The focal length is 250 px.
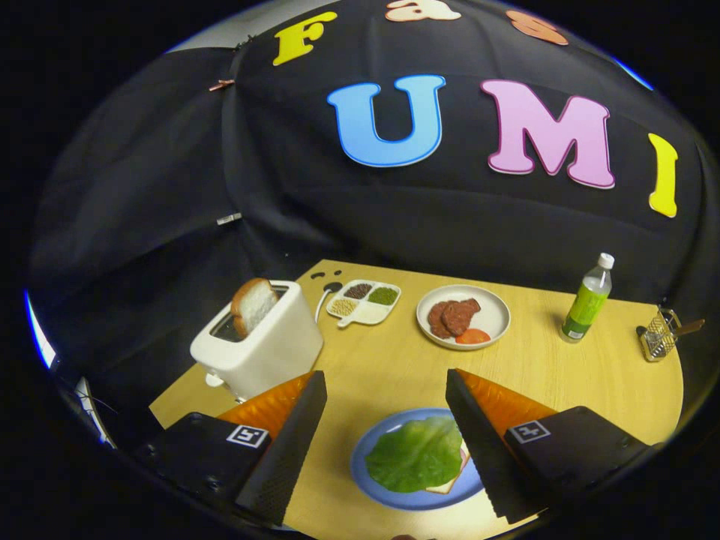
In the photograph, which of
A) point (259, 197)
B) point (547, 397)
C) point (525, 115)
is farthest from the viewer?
point (259, 197)

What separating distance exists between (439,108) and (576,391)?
756 millimetres

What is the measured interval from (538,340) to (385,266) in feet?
1.755

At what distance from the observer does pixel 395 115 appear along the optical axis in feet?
1.686

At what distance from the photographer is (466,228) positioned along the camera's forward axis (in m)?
0.610

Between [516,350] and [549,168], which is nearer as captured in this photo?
[516,350]

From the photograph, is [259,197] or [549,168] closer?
[549,168]

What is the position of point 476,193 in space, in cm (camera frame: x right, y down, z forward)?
(28.9, -22.7, 54.7)

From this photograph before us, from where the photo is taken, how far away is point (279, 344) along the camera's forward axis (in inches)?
13.08

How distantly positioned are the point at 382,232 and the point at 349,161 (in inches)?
10.57

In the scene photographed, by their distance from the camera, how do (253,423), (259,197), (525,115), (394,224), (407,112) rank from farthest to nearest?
(259,197) > (394,224) > (407,112) > (525,115) > (253,423)

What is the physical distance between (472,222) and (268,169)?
720 millimetres

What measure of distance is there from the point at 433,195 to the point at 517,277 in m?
0.362

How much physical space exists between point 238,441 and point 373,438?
0.935 ft

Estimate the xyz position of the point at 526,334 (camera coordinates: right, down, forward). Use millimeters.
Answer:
(339, 152, 406)

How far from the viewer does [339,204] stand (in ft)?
2.468

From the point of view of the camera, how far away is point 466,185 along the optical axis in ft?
1.798

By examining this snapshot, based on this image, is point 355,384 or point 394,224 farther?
point 394,224

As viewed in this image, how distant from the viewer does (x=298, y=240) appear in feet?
2.972

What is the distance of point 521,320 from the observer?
447 mm

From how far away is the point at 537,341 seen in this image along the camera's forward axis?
0.381m

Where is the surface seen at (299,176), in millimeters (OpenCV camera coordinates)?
(-209, -357, 755)

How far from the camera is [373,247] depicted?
788 millimetres
